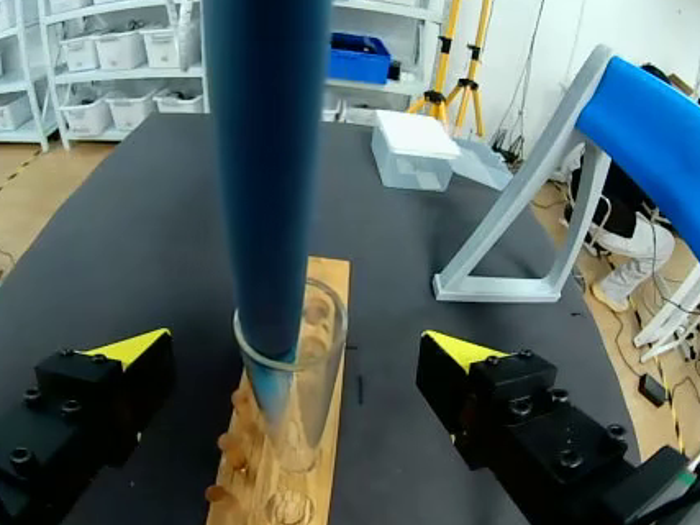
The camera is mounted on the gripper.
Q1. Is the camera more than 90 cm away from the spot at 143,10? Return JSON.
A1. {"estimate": true}

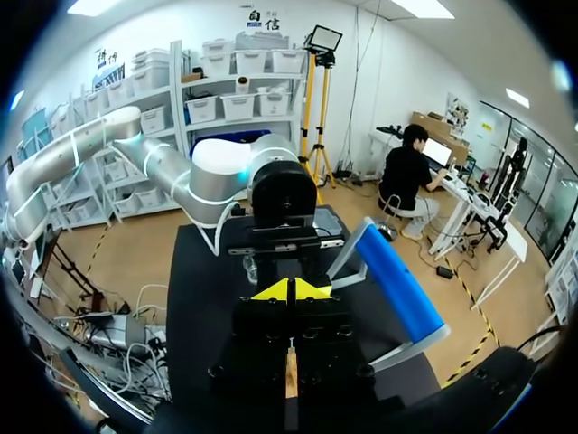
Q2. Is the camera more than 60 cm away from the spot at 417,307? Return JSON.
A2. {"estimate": false}

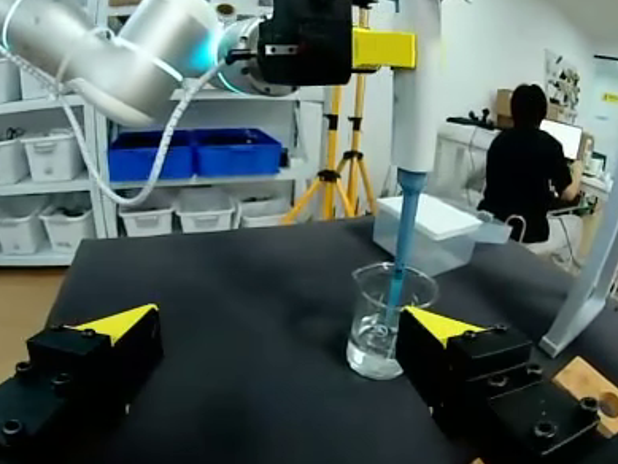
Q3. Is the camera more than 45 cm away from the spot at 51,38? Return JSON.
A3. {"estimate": false}

